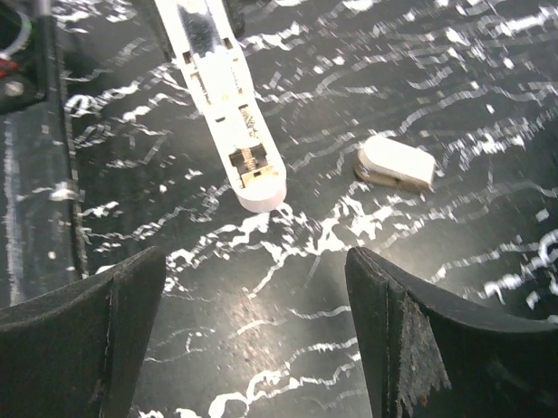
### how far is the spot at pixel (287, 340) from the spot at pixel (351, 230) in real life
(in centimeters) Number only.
11.0

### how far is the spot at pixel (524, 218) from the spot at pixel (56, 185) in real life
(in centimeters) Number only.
45.6

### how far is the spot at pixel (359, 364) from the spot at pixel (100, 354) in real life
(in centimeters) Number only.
24.4

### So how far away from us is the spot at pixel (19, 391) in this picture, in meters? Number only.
0.060

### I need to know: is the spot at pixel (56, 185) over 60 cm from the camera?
no

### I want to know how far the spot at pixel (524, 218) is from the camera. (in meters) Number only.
0.291

